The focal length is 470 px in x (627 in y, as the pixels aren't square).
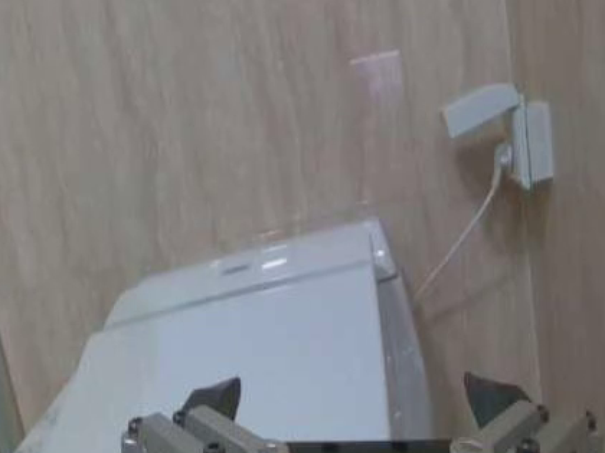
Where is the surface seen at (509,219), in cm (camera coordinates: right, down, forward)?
(37.2, -1.0, 81.4)

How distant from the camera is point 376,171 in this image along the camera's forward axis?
0.849 meters

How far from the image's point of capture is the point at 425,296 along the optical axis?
0.856 metres

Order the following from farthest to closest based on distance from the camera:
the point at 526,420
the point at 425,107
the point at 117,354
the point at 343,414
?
the point at 425,107 > the point at 117,354 > the point at 343,414 > the point at 526,420

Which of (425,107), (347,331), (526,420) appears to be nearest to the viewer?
(526,420)

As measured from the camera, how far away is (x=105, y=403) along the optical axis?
523 millimetres

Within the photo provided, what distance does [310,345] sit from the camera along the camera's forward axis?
49.0 centimetres

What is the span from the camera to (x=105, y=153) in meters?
0.901

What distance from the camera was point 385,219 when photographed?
855 mm

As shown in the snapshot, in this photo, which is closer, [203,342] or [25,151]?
[203,342]

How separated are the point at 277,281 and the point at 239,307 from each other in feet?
0.177

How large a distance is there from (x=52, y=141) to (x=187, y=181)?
262 millimetres

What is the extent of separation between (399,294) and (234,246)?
0.342 m

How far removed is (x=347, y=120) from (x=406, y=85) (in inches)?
4.53

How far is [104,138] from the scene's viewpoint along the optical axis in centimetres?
90.0

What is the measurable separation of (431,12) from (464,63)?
0.294 feet

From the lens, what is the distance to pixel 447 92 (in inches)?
32.27

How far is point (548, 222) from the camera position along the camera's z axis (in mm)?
711

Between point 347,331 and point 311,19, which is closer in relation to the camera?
point 347,331

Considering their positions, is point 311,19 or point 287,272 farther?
point 311,19

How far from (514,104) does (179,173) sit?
23.20 inches

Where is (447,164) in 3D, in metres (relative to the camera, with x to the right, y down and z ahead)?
(0.262, -0.085, 0.830)

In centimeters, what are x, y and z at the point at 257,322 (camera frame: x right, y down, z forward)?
(-5.1, 8.2, 53.3)
